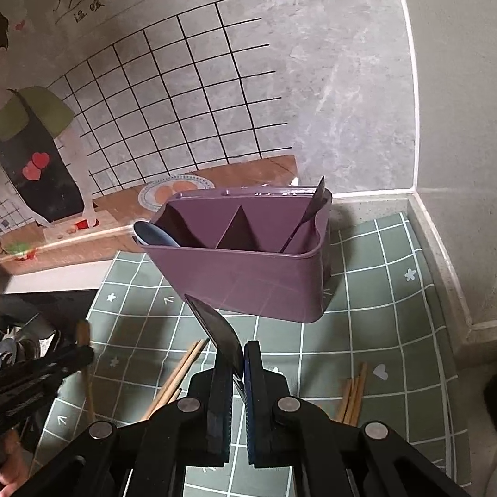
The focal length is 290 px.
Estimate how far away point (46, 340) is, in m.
0.365
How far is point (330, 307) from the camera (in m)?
0.292
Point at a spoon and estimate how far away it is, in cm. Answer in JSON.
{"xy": [315, 203], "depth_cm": 24.2}
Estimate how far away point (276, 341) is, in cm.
28.4
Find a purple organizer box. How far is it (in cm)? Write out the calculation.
Location: (241, 222)
Opposite edges: (232, 310), (242, 187)
Apparent span = √((242 - 232)² + (310 - 187)²) = 123 px
Actual span ≈ 13.4 cm
Depth = focal length × actual span / apparent span = 290 × 13.4 / 123 = 31.6 cm
